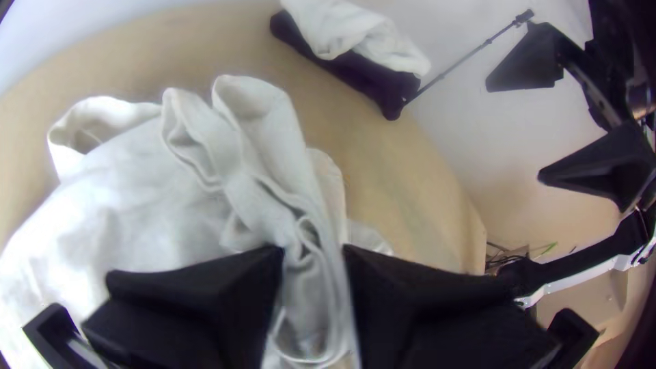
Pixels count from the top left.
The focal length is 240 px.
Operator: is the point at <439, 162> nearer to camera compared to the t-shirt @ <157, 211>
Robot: no
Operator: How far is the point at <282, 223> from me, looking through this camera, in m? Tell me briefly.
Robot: The camera is separated from the point at <282, 223> by 0.120m.
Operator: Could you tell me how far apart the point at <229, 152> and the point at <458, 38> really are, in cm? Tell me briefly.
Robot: The point at <229, 152> and the point at <458, 38> sit about 108.8cm from each other.
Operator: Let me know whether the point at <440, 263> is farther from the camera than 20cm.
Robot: yes
